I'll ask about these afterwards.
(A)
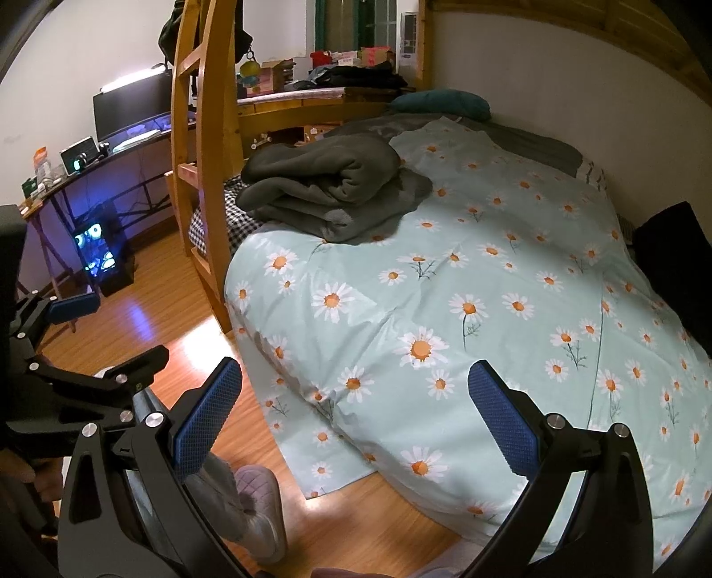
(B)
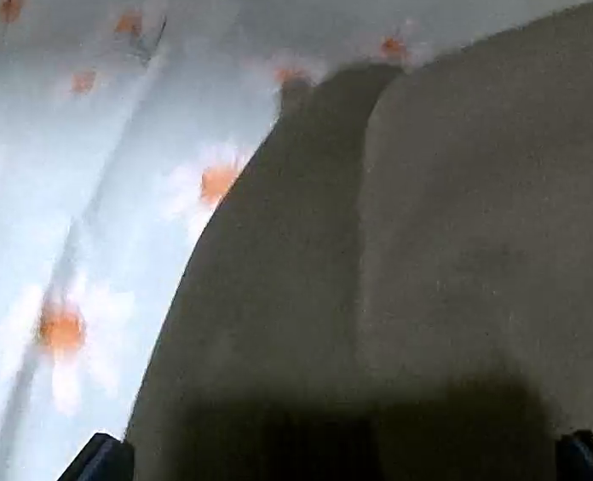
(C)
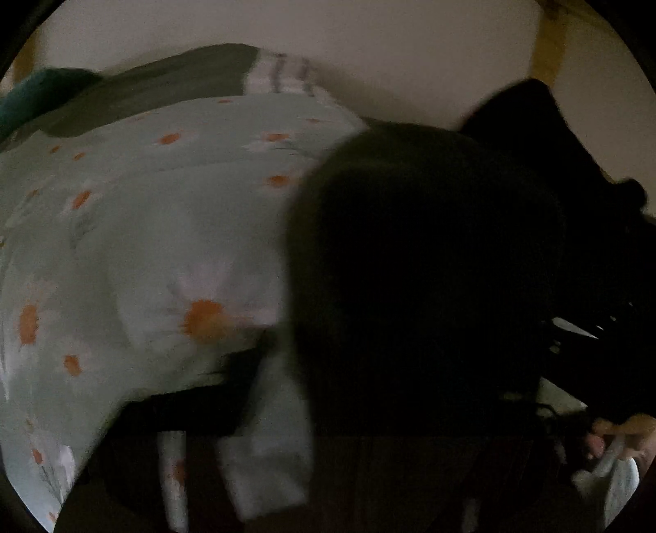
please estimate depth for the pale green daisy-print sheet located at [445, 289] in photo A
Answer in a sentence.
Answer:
The estimated depth of the pale green daisy-print sheet located at [445, 289] in photo A from the camera is 428 millimetres.
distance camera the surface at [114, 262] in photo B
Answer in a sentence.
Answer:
Along the camera's viewing axis, the surface at [114, 262] in photo B is 190 millimetres out.
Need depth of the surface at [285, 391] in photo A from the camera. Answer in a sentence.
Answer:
In camera coordinates, the surface at [285, 391] in photo A has a depth of 702 millimetres.
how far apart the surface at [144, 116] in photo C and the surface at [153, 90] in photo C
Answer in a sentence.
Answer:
From the surface at [144, 116] in photo C to the surface at [153, 90] in photo C it is 137 millimetres.
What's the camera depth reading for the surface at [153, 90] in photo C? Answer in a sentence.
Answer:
The estimated depth of the surface at [153, 90] in photo C from the camera is 281 millimetres.
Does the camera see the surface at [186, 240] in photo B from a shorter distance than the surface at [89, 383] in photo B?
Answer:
no
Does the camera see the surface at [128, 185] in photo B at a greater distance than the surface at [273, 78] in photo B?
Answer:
no
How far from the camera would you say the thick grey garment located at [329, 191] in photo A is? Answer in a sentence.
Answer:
The camera is separated from the thick grey garment located at [329, 191] in photo A by 471 millimetres.
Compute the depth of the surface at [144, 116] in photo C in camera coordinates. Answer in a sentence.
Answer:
Judging by eye, the surface at [144, 116] in photo C is 231 millimetres from the camera.
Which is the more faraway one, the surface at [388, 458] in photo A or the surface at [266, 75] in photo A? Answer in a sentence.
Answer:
In terms of distance to the camera, between the surface at [388, 458] in photo A and the surface at [266, 75] in photo A the larger belongs to the surface at [266, 75] in photo A.
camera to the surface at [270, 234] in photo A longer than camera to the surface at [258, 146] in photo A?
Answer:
no
